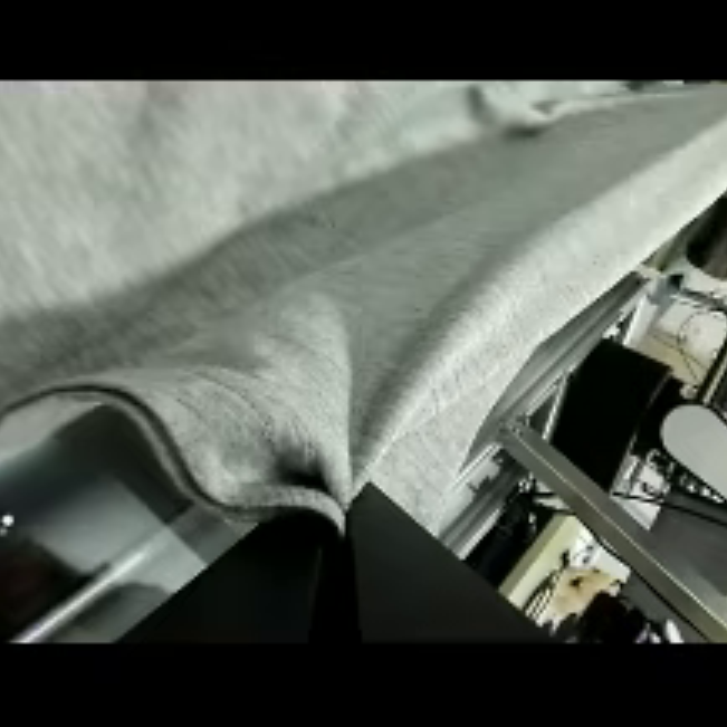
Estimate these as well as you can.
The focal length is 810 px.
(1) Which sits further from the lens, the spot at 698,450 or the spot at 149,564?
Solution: spot at 698,450
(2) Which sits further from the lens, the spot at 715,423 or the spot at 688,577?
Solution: spot at 715,423
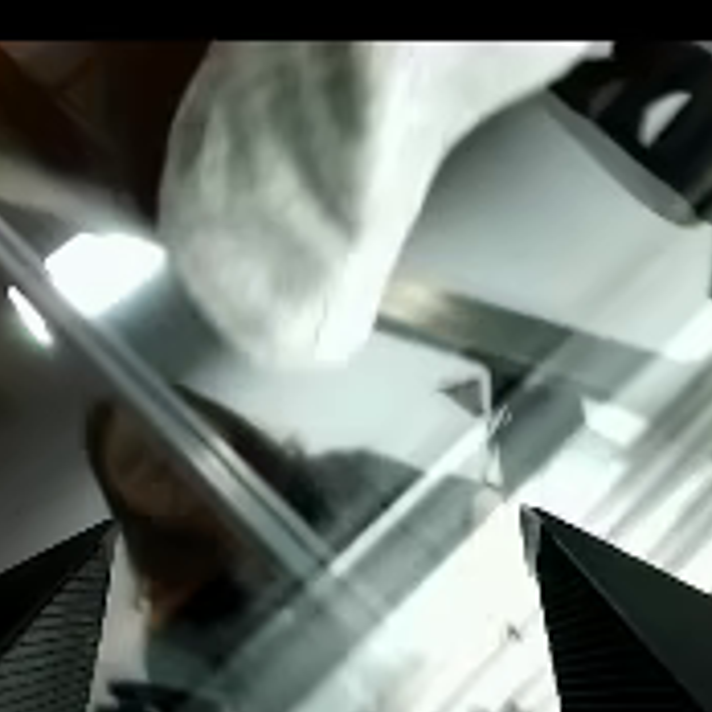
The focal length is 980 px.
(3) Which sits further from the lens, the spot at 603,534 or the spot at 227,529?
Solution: spot at 603,534
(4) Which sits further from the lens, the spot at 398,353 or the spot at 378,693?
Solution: spot at 378,693
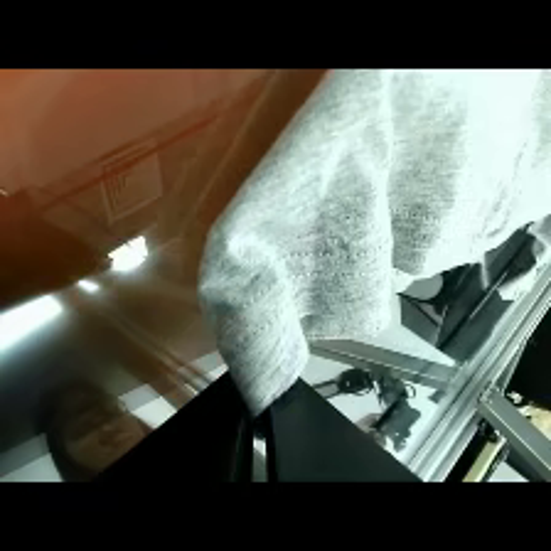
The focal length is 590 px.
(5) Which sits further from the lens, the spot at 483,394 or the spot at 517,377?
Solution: spot at 517,377
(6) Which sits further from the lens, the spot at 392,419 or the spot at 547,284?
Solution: spot at 547,284
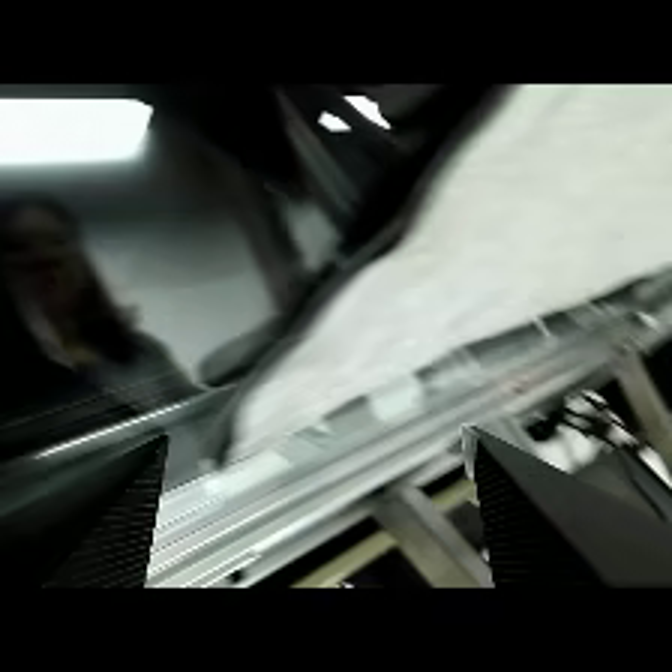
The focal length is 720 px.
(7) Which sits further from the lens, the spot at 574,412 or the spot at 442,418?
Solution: spot at 574,412
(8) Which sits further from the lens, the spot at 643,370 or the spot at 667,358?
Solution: spot at 667,358
